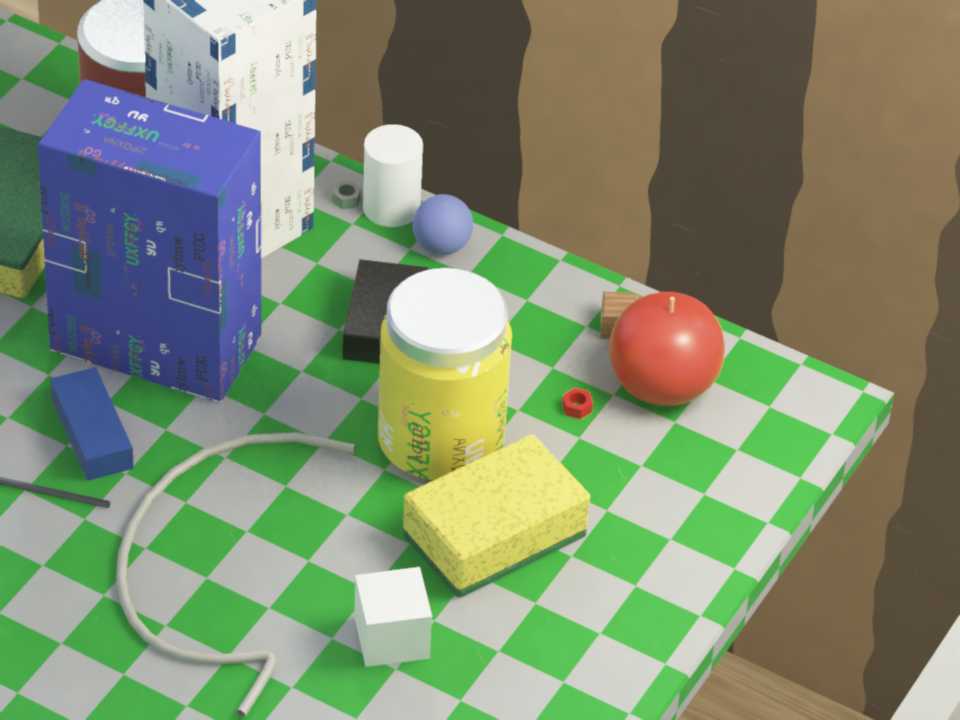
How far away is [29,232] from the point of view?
223.5cm

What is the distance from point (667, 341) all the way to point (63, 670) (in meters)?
0.40

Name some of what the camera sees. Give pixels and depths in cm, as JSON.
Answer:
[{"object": "cube", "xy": [392, 616], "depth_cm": 202.7}, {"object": "cylinder", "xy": [392, 175], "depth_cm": 226.5}]

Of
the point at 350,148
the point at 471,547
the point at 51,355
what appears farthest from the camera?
the point at 350,148

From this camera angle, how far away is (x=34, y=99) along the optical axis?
2.36 m

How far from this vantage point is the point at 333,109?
2.86 m

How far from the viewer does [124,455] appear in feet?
7.00

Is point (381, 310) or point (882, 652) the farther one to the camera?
point (882, 652)

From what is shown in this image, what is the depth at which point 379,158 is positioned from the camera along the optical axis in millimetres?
2261

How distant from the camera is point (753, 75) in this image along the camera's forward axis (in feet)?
8.55

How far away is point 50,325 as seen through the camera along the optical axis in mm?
2192

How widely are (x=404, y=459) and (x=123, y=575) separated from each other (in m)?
0.18

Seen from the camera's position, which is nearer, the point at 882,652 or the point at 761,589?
the point at 761,589

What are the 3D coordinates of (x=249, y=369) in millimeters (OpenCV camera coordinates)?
(-137, 6, 2205)

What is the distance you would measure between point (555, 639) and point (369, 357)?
23.7 cm

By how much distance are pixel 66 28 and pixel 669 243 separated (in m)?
0.55

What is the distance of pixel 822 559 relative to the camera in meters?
2.89

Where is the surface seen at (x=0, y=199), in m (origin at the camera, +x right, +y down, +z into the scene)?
(-0.291, -0.097, 2.254)
